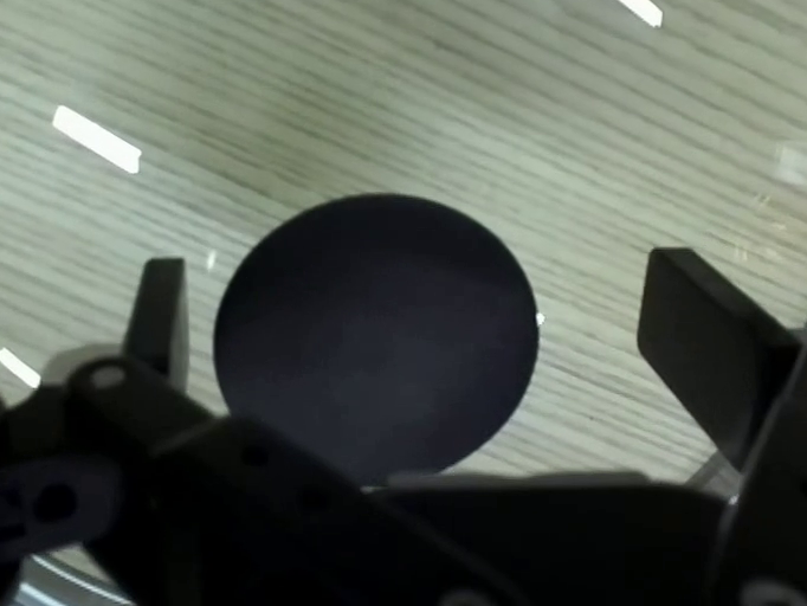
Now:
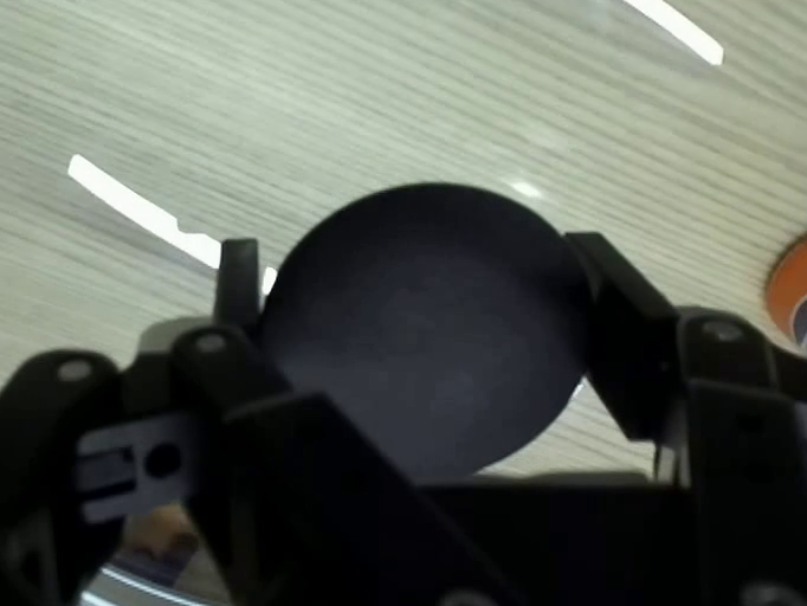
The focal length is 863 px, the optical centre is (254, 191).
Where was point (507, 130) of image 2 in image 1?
[622, 103]
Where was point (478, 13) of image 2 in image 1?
out of view
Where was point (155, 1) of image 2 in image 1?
out of view
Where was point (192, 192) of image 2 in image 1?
[138, 203]
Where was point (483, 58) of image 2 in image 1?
out of view
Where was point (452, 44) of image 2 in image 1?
out of view
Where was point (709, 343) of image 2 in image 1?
on the gripper
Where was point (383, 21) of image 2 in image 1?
out of view
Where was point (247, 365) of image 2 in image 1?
on the gripper
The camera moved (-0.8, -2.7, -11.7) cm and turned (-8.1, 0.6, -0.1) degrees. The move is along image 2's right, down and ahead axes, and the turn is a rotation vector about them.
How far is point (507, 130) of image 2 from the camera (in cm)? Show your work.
Match in image 1: (622, 103)
Lens distortion: small
Without the rotation = (622, 103) rotated by (8.1, -0.6, 0.1) degrees = (621, -22)
Parallax in y = -22 - 130 = -152 px
Pixels from centre = -22 - 191 = -213 px
Depth = (focal length * move down - pixels from centre * move ahead) / parallax = (863 * (-2.7) - (-213) * (-11.7)) / (-152) = (-2330.1 - 2492.1) / (-152) = -4822.2 / (-152) = 31.7 cm
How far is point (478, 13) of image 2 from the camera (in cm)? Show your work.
Match in image 1: out of view, so can't triangulate
Estimated depth ≈ 29.9 cm
